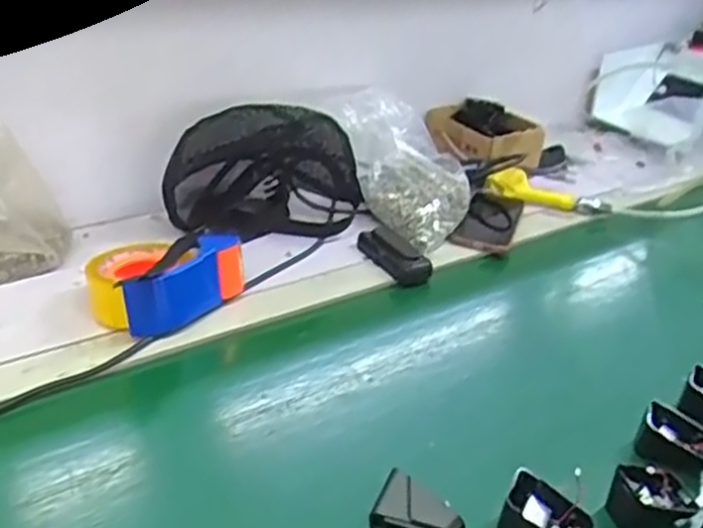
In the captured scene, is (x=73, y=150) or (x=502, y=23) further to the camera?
(x=73, y=150)

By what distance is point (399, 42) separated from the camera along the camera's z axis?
5.747ft

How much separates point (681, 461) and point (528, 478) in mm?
169

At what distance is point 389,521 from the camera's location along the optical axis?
545 mm

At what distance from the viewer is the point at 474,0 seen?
1595 millimetres

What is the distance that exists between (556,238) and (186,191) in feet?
1.678

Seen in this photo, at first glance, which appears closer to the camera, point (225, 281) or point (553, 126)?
point (225, 281)

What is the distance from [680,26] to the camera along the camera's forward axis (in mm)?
1537

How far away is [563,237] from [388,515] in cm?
63.9

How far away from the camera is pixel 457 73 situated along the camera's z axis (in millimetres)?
1675

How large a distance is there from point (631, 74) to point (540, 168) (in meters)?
0.466

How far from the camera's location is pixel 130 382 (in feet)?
2.534

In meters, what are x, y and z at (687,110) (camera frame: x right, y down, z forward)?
(0.576, -0.263, 1.290)

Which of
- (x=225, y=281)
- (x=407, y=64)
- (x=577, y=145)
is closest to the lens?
(x=225, y=281)

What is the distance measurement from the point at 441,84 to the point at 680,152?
0.567 m

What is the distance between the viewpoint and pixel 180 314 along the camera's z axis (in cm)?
76.8

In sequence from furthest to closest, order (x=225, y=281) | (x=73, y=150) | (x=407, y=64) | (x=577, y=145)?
(x=73, y=150)
(x=407, y=64)
(x=577, y=145)
(x=225, y=281)

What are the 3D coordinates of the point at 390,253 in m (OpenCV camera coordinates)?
(0.047, -0.013, 0.906)

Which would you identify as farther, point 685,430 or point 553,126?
point 553,126

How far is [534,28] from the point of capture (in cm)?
148.4

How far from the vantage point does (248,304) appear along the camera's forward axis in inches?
32.19

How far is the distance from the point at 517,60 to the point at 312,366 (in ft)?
3.361

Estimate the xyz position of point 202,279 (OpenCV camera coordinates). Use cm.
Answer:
(-15.3, 1.6, 77.3)
